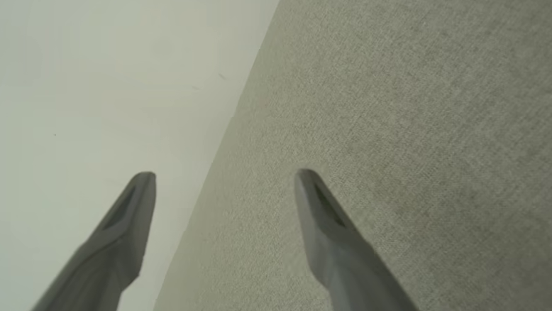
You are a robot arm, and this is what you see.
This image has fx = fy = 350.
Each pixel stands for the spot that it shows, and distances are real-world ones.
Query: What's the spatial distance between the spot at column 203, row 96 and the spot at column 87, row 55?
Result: 19.6cm
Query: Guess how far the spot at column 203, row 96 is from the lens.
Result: 60.3cm
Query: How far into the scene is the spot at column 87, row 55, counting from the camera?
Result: 52.6cm
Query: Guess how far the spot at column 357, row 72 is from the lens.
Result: 22.1cm
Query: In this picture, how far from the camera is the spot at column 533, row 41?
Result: 13.7cm
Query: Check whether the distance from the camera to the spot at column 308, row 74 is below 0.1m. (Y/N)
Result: N
